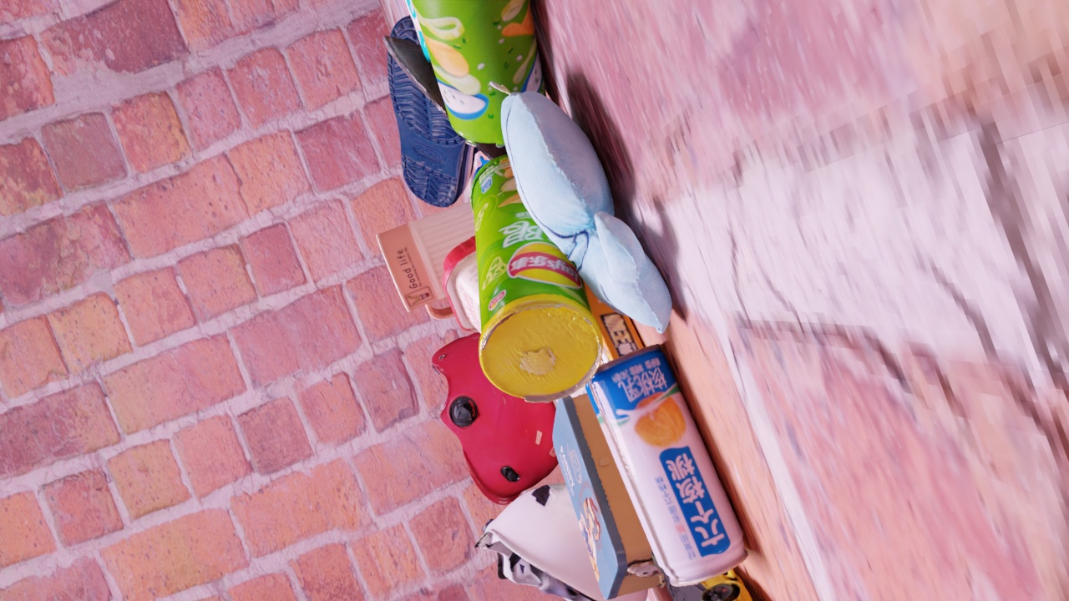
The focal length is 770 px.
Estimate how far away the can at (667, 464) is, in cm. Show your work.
Opposite edges: (621, 358), (712, 578)
Actual span across the line of sight ≈ 14.3 cm
Apparent span = sqrt((712 - 621)^2 + (578 - 358)^2) = 238 px
Depth = focal length * actual span / apparent span = 770 * 14.3 / 238 = 46.3 cm
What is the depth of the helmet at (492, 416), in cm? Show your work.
Opposite edges: (459, 337), (535, 485)
Actual span across the line of sight ≈ 22.3 cm
Apparent span = sqrt((535 - 459)^2 + (485 - 337)^2) = 166 px
Depth = focal length * actual span / apparent span = 770 * 22.3 / 166 = 103.4 cm
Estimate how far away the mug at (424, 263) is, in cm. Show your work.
Opposite edges: (384, 259), (474, 225)
Actual span across the line of sight ≈ 9.7 cm
Apparent span = sqrt((474 - 384)^2 + (259 - 225)^2) = 96 px
Depth = focal length * actual span / apparent span = 770 * 9.7 / 96 = 77.8 cm
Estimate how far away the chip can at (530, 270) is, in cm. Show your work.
Opposite edges: (480, 167), (560, 398)
Actual span across the line of sight ≈ 16.7 cm
Apparent span = sqrt((560 - 480)^2 + (398 - 167)^2) = 244 px
Depth = focal length * actual span / apparent span = 770 * 16.7 / 244 = 52.7 cm
